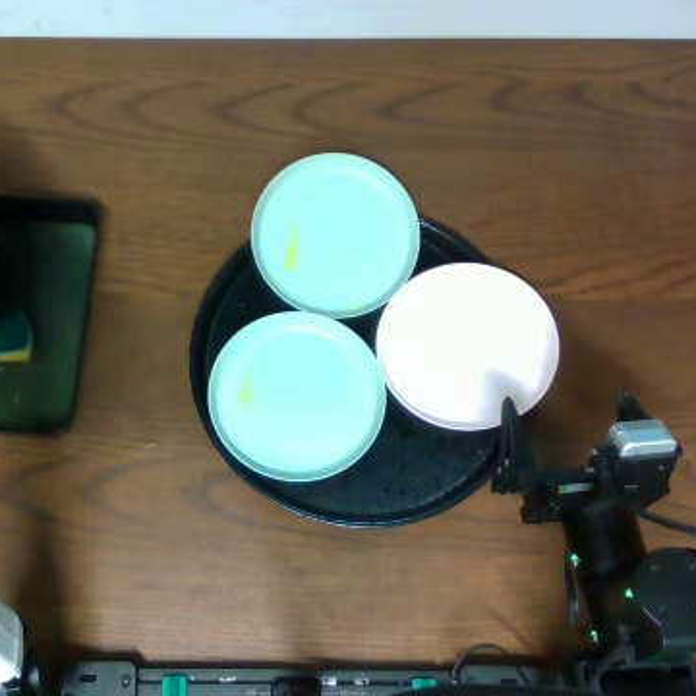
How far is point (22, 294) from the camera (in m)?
0.859
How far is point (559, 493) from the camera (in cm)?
68.5
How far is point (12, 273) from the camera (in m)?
0.864
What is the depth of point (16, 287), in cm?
86.1
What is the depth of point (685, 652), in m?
0.584
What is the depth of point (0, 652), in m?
0.657
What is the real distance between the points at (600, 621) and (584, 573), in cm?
3.7
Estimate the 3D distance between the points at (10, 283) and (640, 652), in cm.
62.4
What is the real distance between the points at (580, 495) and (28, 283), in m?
0.533
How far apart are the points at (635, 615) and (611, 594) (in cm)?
2.7
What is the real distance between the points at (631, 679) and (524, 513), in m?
0.147
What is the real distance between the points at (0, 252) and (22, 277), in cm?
3.4
